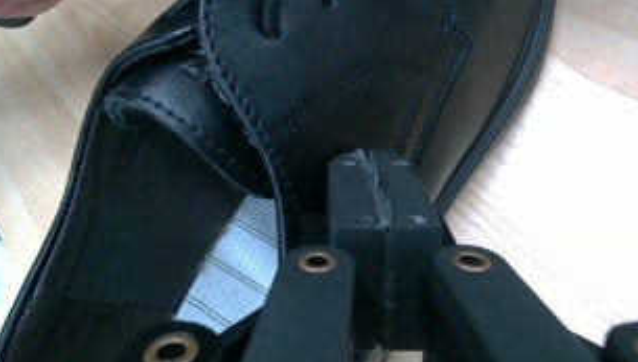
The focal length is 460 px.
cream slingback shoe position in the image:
no cream slingback shoe in this image
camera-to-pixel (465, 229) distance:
161 mm
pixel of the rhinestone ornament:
not in view
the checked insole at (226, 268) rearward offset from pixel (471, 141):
34 mm
